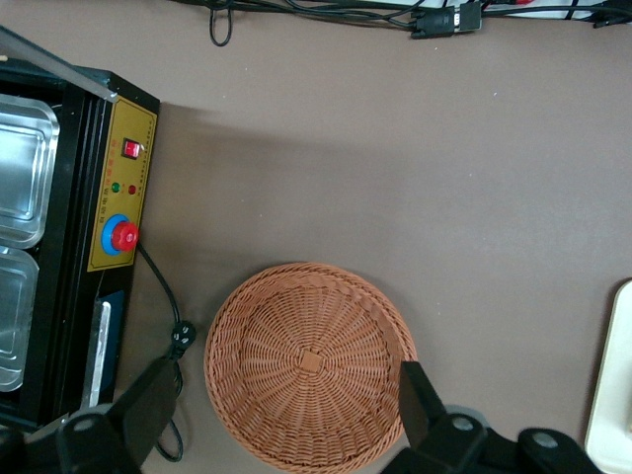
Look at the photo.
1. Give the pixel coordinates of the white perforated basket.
no white perforated basket in view
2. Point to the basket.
<309, 360>
